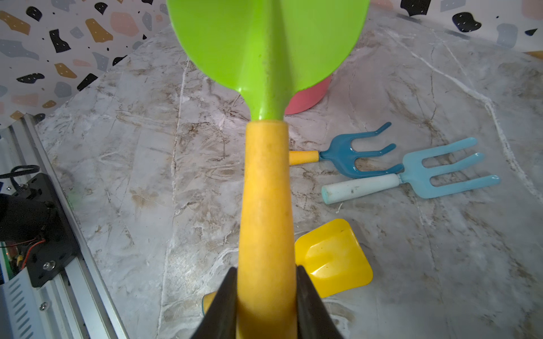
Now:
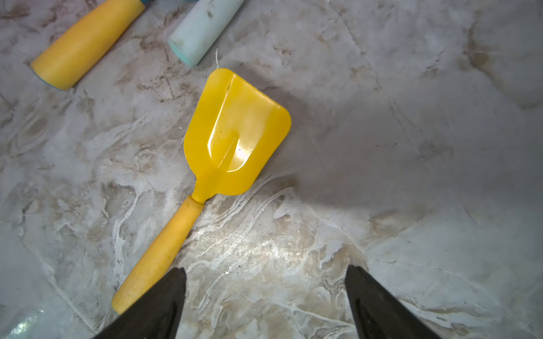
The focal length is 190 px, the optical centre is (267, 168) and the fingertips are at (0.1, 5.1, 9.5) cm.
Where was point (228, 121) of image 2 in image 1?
[330, 246]
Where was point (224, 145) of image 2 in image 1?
[319, 257]
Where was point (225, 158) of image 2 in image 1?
[314, 264]
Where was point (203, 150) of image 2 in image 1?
[305, 250]
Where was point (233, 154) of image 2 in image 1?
[321, 266]
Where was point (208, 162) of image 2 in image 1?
[303, 256]
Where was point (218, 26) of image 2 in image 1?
[352, 197]
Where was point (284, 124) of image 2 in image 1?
[366, 277]
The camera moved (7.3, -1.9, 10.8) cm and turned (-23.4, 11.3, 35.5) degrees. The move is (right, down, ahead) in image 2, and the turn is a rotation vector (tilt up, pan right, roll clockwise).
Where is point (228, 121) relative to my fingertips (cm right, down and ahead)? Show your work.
In image 1: (330, 246)
Lens distortion: small
Corrected for the turn = (330, 246) rotated by (23.4, -11.3, -35.5) degrees = (298, 132)
Shift in x = 298 - 228 = 70 px
Pixels from centre = 298 - 267 = 31 px
Depth = (focal length × move right - pixels from centre × move ahead) / shift = (190 × 7.3 - 31 × 10.8) / 70 = (1387 - 334.8) / 70 = 1052.2 / 70 = 15.0 cm
Right of the camera ≈ -3.1 cm
Down from the camera ≈ -3.5 cm
Offset = (right, down, depth) - fingertips = (-3.1, -3.5, 15.0) - (0.1, 5.1, 9.5) = (-3.2, -8.6, 5.5) cm
Between the fingers? no
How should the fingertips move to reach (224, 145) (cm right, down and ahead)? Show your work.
In image 1: (319, 257)
Lens distortion: small
Corrected for the turn = (319, 257) rotated by (23.4, -11.3, -35.5) degrees = (295, 146)
Shift in x = 295 - 224 = 71 px
Pixels from centre = 295 - 267 = 28 px
Depth = (focal length × move right - pixels from centre × move ahead) / shift = (190 × 7.3 - 28 × 10.8) / 71 = (1387 - 302.4) / 71 = 1084.6 / 71 = 15.3 cm
Right of the camera = (x - centre x) × depth / focal length = (224 - 267) × 15.3 / 190 = -3.5 cm
Down from the camera = (y - centre y) × depth / focal length = (145 - 168) × 15.3 / 190 = -1.9 cm
Offset = (right, down, depth) - fingertips = (-3.5, -1.9, 15.3) - (0.1, 5.1, 9.5) = (-3.6, -7.0, 5.8) cm
Between the fingers? no
